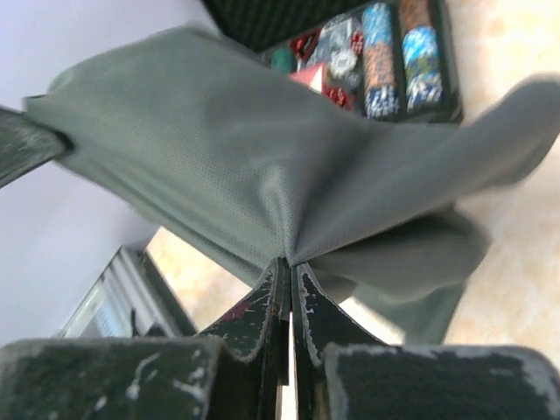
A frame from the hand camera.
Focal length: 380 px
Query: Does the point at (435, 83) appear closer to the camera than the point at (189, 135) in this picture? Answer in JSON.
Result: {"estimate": false}
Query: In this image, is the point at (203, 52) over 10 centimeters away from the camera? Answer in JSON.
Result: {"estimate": true}
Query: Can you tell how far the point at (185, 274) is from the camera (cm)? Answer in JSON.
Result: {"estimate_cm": 64.6}
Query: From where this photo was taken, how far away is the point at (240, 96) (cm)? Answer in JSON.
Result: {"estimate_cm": 18.5}
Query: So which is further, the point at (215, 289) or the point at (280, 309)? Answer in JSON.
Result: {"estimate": "point at (215, 289)"}
